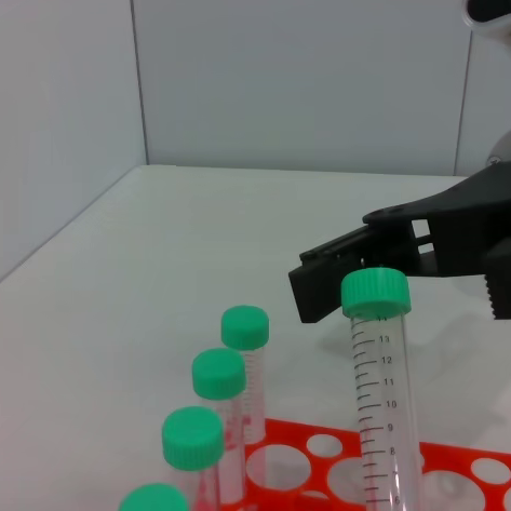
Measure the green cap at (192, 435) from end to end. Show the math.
Real size ≈ 2.2 cm
Opposite edges: (192, 406), (192, 470)
Size in the image = 470 − 406 = 64 px
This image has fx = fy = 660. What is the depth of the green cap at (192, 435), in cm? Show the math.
Depth = focal length × real size ÷ size in the image = 660 × 2.2 ÷ 64 = 22.7 cm
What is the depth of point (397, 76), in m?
0.73
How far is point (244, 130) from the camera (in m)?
0.79
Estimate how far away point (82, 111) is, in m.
0.66
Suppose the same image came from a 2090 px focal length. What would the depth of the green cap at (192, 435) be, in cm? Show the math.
Depth = focal length × real size ÷ size in the image = 2090 × 2.2 ÷ 64 = 71.8 cm
